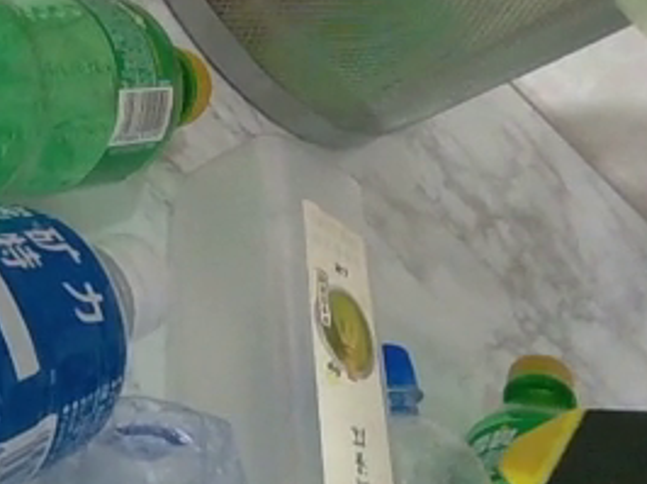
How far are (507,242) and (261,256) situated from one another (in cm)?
32.9

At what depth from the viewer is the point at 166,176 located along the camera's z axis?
35.8 centimetres

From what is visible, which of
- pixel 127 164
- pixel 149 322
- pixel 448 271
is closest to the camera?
pixel 127 164

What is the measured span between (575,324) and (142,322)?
0.393 meters

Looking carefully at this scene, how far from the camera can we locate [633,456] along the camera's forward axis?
35.2cm

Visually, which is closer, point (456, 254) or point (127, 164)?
point (127, 164)

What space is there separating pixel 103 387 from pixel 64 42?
9.2 centimetres

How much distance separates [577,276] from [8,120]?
0.529 metres

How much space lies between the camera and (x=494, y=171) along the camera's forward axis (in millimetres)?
639

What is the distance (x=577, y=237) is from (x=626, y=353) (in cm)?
8.6

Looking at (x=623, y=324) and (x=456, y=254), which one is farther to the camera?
(x=623, y=324)

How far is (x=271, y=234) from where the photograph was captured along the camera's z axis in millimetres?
308

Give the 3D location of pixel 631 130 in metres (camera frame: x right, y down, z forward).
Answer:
(0.251, -0.094, 0.818)

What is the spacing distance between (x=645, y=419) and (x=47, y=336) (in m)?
0.238

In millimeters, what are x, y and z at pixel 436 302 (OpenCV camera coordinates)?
(55, 29, 496)

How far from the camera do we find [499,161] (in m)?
0.657

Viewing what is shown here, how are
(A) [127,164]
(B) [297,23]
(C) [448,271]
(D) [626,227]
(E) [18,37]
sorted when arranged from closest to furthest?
(E) [18,37] < (A) [127,164] < (B) [297,23] < (C) [448,271] < (D) [626,227]

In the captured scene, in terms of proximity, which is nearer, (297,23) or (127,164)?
(127,164)

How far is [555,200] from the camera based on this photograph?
2.352 feet

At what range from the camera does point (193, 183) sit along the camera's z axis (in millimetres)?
345

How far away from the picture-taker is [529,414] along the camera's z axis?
1.370 feet

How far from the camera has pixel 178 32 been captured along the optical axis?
1.317 ft

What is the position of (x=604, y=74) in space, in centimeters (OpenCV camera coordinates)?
(21.6, -13.2, 76.3)
